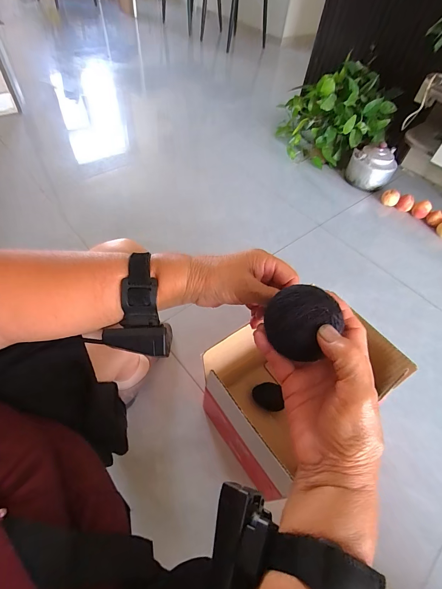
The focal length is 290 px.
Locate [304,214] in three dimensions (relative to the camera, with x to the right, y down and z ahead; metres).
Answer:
(0.365, -0.350, 1.294)

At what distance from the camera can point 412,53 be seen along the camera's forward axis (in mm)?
1363

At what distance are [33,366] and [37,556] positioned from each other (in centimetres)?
17.2

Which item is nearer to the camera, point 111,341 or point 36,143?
point 111,341

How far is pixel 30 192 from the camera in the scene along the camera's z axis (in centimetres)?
170.3

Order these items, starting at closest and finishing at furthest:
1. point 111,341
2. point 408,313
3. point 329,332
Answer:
point 329,332, point 111,341, point 408,313

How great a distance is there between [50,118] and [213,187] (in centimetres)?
95.1

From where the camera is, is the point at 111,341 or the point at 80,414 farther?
the point at 80,414

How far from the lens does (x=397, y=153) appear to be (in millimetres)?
1508

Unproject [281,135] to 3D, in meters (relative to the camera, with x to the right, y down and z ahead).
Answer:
(0.351, -0.922, 1.707)

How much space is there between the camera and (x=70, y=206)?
1.81m

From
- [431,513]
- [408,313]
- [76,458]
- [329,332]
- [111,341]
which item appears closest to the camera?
[329,332]

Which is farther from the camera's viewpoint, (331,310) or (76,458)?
(76,458)

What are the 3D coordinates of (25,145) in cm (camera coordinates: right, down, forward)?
(-106.3, -80.9, 160.4)

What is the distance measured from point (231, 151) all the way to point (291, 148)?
19.73 inches

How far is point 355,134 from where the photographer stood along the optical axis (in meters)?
1.38

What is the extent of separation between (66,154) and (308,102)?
1354mm

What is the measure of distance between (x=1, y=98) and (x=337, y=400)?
2.11 meters

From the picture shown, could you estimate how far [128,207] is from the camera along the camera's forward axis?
1.98 metres

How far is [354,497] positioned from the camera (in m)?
0.20

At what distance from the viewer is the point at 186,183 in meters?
2.00

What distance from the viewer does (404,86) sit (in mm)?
1397

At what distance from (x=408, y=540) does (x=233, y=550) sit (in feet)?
2.00
